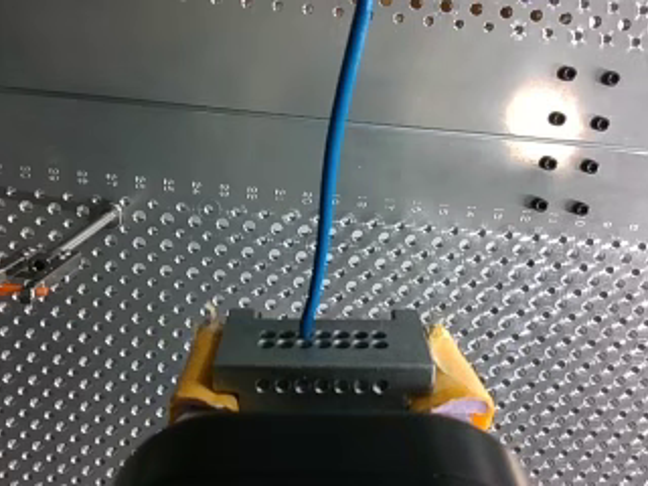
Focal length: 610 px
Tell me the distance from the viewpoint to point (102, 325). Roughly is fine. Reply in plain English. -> Seen from the camera, point (102, 325) lies at a depth of 0.47 m.
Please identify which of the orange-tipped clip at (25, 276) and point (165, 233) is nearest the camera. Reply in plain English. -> When the orange-tipped clip at (25, 276) and point (165, 233) are compared by distance to the camera, the closer is the orange-tipped clip at (25, 276).
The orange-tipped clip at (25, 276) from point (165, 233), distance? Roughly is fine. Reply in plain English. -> From the orange-tipped clip at (25, 276) to point (165, 233) it is 0.14 m.
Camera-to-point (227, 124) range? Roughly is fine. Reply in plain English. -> Point (227, 124) is at a depth of 0.42 m.
